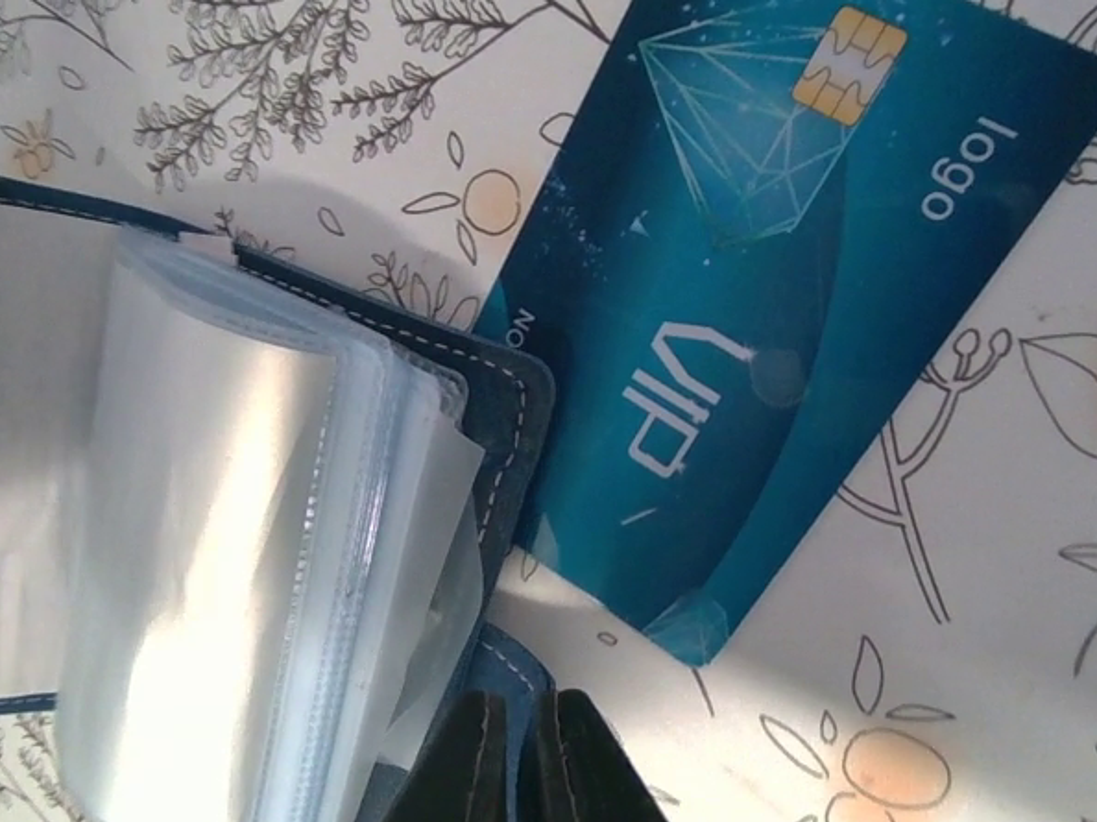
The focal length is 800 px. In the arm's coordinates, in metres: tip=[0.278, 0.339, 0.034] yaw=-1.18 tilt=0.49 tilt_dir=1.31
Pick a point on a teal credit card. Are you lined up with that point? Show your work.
Teal credit card: pixel (820, 152)
Where the gripper would land: (599, 657)
Error right in the image ≈ 0.028 m
Error up in the image ≈ 0.067 m
Image right, in the arm's axes = (cos(yaw), sin(yaw)) = (cos(-1.18), sin(-1.18)) = (0.381, -0.925)
Image up, in the arm's axes = (-sin(yaw), cos(yaw)) = (0.925, 0.381)
Move = error right × image right + error up × image up = 0.028 × (0.381, -0.925) + 0.067 × (0.925, 0.381) = (0.073, 0.000) m
New position = tip + move = (0.278, 0.339) + (0.073, 0.000) = (0.351, 0.339) m
Distance to move = √(0.073² + 0.000²) = 0.073 m
Lined up (within 0.02 m)? 0.073 ≥ 0.02, so no
